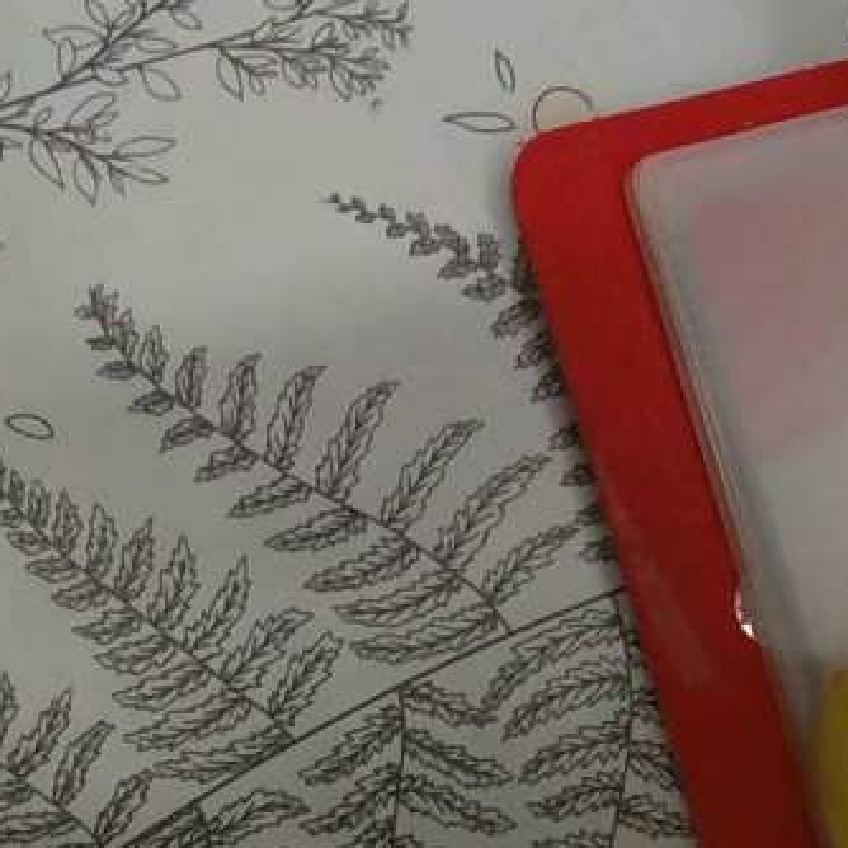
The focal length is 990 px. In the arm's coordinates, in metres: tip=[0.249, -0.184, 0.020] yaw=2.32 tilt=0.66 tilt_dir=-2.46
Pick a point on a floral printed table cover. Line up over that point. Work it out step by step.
Floral printed table cover: pixel (156, 506)
Where the gripper would land: (318, 718)
Gap right in the picture ≈ -0.016 m
Gap up in the picture ≈ 0.022 m
Picture right, in the arm's axes = (cos(yaw), sin(yaw)) = (cos(2.32), sin(2.32)) = (-0.681, 0.732)
Picture up, in the arm's axes = (-sin(yaw), cos(yaw)) = (-0.732, -0.681)
Move = gap right × picture right + gap up × picture up = -0.016 × (-0.681, 0.732) + 0.022 × (-0.732, -0.681) = (-0.005, -0.027) m
Goal = tip + move = (0.249, -0.184) + (-0.005, -0.027) = (0.244, -0.211) m
Distance to move = √((-0.005)² + (-0.027)²) = 0.027 m
Lined up before moving (within 0.02 m)? 0.027 ≥ 0.02, so no
